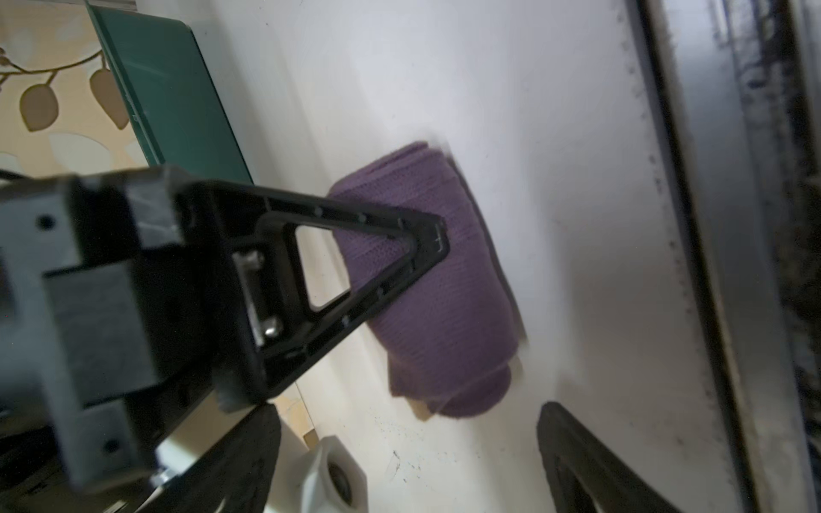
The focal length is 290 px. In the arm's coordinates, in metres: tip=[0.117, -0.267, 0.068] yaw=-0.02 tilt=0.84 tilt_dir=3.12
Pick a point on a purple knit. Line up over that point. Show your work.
Purple knit: at (446, 332)
Going straight down, the gripper lands at: (449, 384)
Offset right in the picture ≈ -0.007 m
Offset up in the picture ≈ 0.015 m
Picture right, in the arm's axes = (cos(yaw), sin(yaw)) = (cos(-0.02), sin(-0.02)) = (1.000, -0.020)
Picture up, in the arm's axes = (-sin(yaw), cos(yaw)) = (0.020, 1.000)
Move = offset right × picture right + offset up × picture up = -0.007 × (1.000, -0.020) + 0.015 × (0.020, 1.000) = (-0.007, 0.015) m
Target = tip + move = (0.117, -0.267) + (-0.007, 0.015) = (0.110, -0.252) m
Distance to move = √((-0.007)² + 0.015²) = 0.017 m
Lined up before the move (within 0.02 m)? 0.017 < 0.02, so yes
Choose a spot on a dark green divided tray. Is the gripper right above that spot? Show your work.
Dark green divided tray: at (181, 125)
Going straight down, the gripper lands at: (449, 384)
Offset right in the picture ≈ -0.381 m
Offset up in the picture ≈ 0.067 m
Picture right, in the arm's axes = (cos(yaw), sin(yaw)) = (cos(-0.02), sin(-0.02)) = (1.000, -0.020)
Picture up, in the arm's axes = (-sin(yaw), cos(yaw)) = (0.020, 1.000)
Move = offset right × picture right + offset up × picture up = -0.381 × (1.000, -0.020) + 0.067 × (0.020, 1.000) = (-0.380, 0.075) m
Target = tip + move = (0.117, -0.267) + (-0.380, 0.075) = (-0.263, -0.192) m
Distance to move = √((-0.380)² + 0.075²) = 0.387 m
Lined up (within 0.02 m)? 0.387 ≥ 0.02, so no
